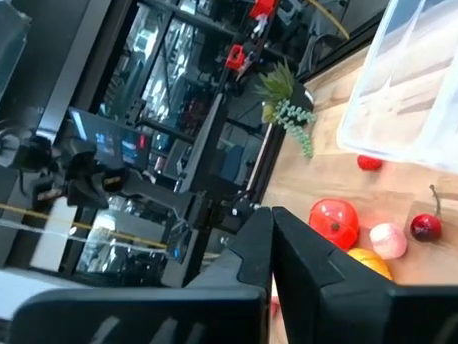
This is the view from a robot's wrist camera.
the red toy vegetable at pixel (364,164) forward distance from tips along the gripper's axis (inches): 10.2
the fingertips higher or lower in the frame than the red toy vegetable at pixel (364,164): lower
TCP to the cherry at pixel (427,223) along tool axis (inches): 5.2
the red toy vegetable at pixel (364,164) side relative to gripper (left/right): right
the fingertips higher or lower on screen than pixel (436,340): higher
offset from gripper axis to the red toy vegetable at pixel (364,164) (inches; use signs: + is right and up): [+5.1, -3.1]
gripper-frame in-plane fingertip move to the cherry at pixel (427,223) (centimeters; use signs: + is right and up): [+13.8, -8.1]
